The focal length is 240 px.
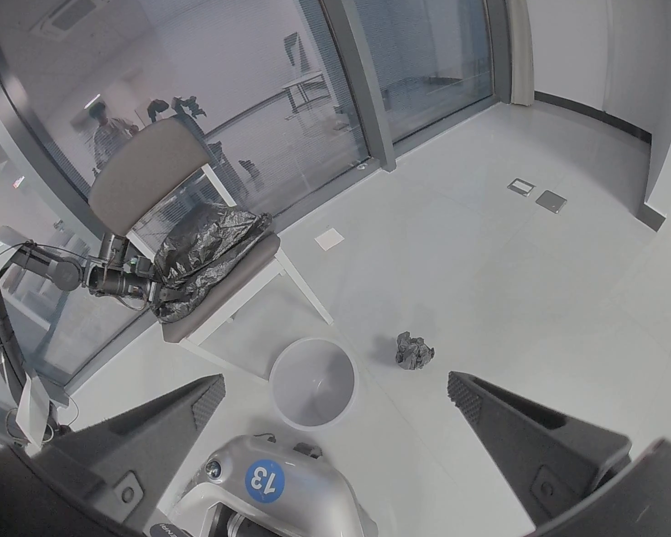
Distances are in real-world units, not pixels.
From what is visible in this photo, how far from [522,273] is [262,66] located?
141.1cm

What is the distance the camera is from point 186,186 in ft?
3.328

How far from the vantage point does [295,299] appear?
39.39 inches

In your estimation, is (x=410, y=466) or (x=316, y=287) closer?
(x=410, y=466)

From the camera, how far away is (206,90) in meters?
0.810

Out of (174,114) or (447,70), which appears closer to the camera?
(174,114)

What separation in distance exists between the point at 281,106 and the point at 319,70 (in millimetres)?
279

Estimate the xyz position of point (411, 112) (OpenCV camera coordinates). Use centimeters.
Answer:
(51.1, -104.2, 136.0)

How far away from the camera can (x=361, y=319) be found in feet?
2.789

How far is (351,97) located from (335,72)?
0.170 metres

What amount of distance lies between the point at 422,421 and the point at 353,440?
209mm

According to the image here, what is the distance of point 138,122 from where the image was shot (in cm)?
73.5

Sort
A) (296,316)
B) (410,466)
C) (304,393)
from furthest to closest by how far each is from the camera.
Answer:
(296,316), (304,393), (410,466)

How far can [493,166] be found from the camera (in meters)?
1.107

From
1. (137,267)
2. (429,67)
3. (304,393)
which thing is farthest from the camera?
(429,67)

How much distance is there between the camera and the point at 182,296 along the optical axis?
1.594 ft

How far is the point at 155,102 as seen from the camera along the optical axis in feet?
2.386

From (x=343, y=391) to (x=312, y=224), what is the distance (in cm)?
87.2

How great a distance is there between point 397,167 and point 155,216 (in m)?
1.397

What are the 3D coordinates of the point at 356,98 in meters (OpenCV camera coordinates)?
(0.113, -0.927, 1.111)

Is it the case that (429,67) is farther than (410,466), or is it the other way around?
(429,67)

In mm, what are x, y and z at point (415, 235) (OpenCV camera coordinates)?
(352, -144, 1006)

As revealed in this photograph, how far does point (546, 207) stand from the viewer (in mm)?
845
